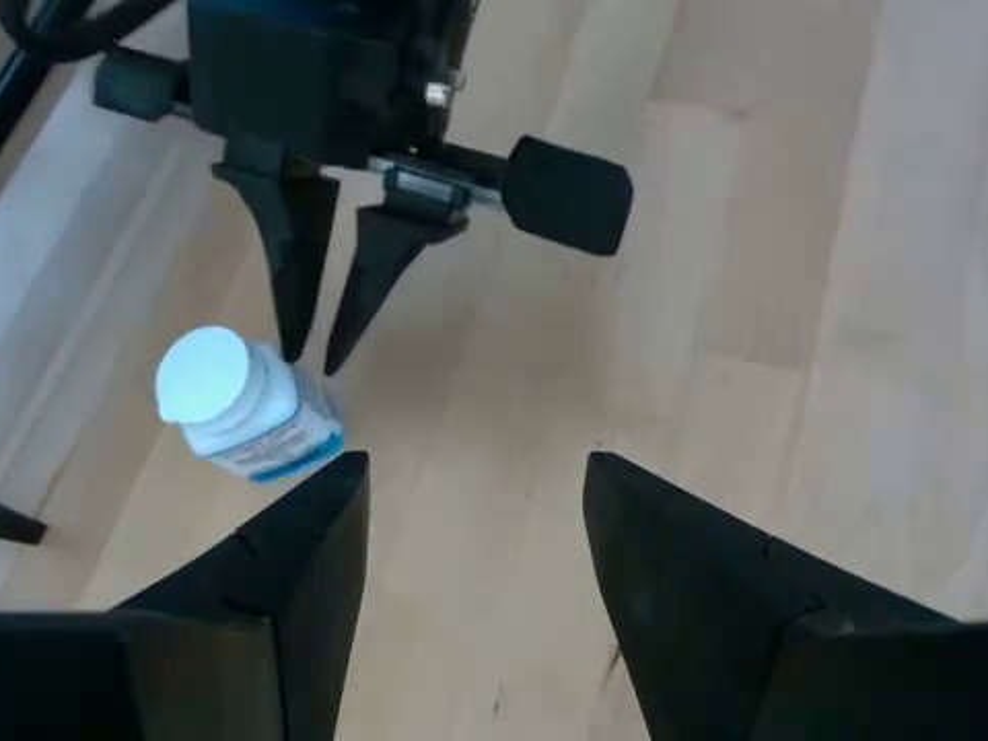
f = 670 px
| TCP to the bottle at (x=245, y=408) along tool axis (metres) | 0.130 |
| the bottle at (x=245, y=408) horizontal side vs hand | left |
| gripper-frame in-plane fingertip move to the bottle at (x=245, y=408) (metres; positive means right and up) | -0.073, -0.039 |
